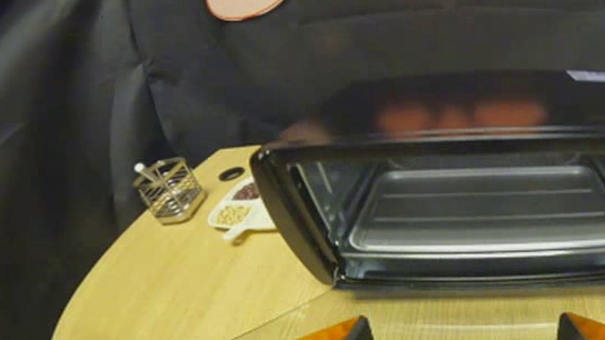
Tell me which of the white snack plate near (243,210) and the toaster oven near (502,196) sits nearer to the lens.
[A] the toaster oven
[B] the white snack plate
A
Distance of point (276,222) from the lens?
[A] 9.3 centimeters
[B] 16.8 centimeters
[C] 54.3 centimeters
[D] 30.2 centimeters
D
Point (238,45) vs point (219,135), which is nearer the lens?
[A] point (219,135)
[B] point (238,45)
B
